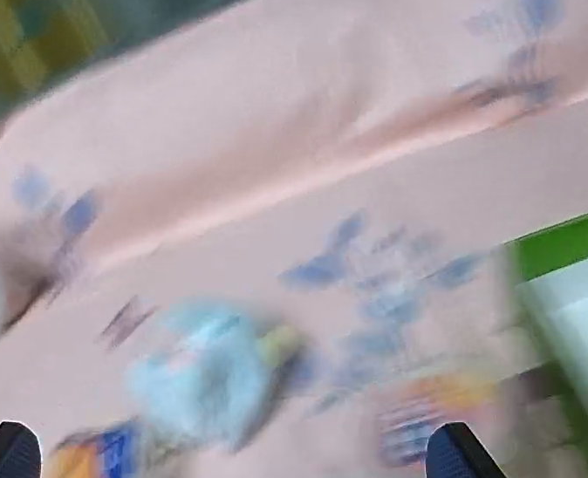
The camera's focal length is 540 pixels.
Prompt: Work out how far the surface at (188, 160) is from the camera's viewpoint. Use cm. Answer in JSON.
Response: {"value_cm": 59.5}

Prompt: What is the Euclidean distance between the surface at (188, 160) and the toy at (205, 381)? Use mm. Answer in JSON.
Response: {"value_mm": 338}

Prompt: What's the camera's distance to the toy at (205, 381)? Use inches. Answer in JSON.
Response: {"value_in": 12.3}

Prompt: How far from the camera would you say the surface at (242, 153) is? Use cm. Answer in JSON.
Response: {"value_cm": 59.5}

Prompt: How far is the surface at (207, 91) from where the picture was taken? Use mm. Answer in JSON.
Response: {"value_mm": 581}

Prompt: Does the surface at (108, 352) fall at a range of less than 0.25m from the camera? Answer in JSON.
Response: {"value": false}

